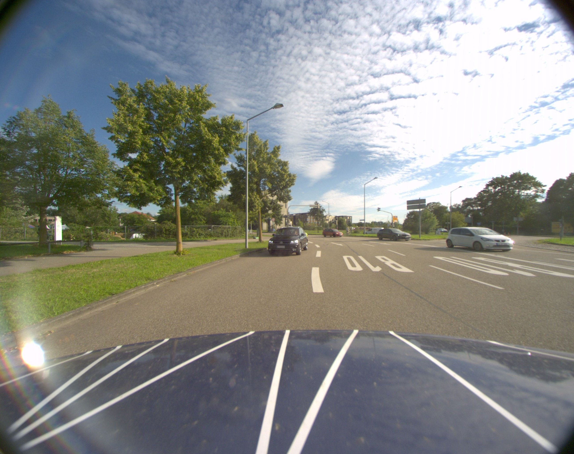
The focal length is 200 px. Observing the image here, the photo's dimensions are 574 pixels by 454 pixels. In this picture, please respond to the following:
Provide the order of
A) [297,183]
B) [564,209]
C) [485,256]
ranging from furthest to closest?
[564,209], [297,183], [485,256]

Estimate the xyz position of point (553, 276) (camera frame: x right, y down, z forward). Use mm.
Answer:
(8472, 1505, 6439)

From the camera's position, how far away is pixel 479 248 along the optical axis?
40.3 ft

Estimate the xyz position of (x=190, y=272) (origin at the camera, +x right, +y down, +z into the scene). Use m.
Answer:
(-3.54, 1.57, 7.30)

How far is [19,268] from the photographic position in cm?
780

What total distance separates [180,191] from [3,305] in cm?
822

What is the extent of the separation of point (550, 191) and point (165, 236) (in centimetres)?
8827

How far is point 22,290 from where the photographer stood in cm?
530

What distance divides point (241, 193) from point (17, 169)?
13.2m

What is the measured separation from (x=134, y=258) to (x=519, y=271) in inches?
651

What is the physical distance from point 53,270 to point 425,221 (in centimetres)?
6371

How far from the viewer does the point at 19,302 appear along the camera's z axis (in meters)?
4.44

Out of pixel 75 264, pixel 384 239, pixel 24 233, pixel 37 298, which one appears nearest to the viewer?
pixel 37 298

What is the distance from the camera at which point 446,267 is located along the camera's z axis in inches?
321

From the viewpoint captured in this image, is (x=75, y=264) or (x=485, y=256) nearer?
(x=75, y=264)

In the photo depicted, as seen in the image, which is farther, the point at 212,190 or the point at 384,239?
the point at 384,239

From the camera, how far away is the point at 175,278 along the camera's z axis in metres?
6.48

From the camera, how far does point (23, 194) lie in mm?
10893

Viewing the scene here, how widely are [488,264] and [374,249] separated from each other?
6.70 metres

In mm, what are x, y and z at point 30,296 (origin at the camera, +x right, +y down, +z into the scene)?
(-6258, 1622, 4902)

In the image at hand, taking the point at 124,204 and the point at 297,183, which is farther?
the point at 297,183

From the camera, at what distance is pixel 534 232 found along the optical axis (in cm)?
5193

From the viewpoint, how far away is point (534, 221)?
5601cm
